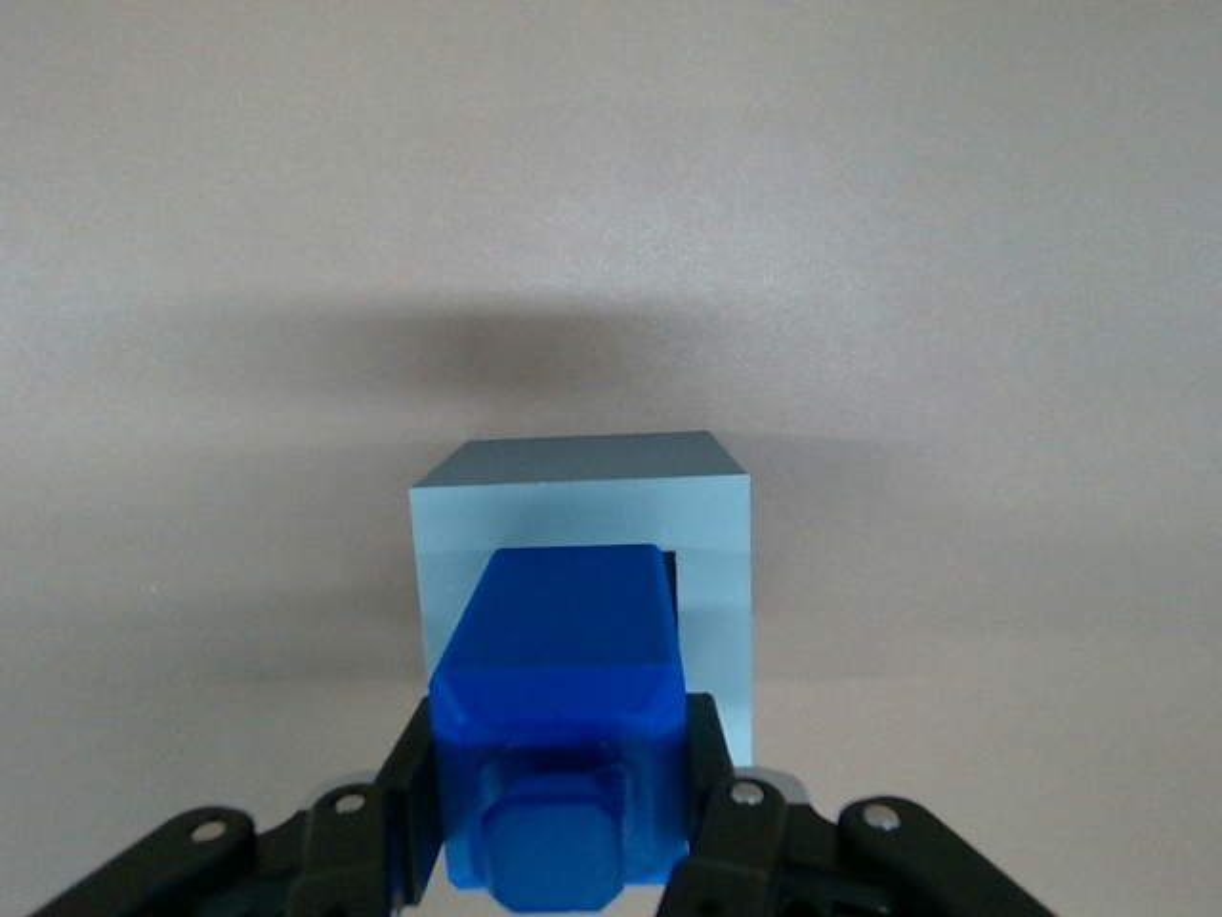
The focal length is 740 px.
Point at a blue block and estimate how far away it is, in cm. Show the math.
Position in the image: (558, 696)
Edges: (435, 732), (685, 725)
Span in pixels = sqrt((685 - 435)^2 + (732 - 725)^2) = 250 px
Actual span ≈ 4.3 cm
Depth = focal length * actual span / span in pixels = 740 * 4.3 / 250 = 12.7 cm
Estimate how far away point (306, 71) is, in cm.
25.1
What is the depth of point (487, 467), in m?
0.220
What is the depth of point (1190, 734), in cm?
29.5
